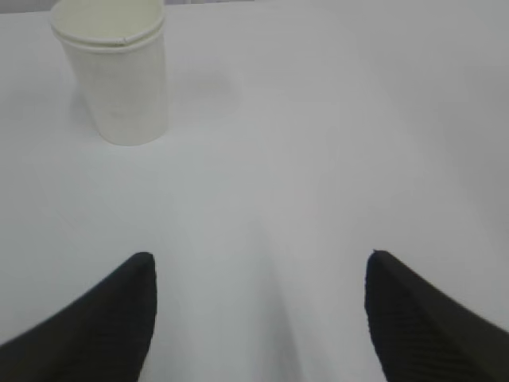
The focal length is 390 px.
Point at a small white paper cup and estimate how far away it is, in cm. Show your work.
Position in the image: (114, 72)
Opposite edges: (74, 73), (165, 70)
Size in the image = sqrt((165 - 74)^2 + (73 - 70)^2) = 91 px
Real size: about 5.7 cm
Distance = focal length * real size / size in the image = 390 * 5.7 / 91 = 24.4 cm
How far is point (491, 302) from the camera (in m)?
0.21
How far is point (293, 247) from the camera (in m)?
0.23
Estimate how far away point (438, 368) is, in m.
0.08
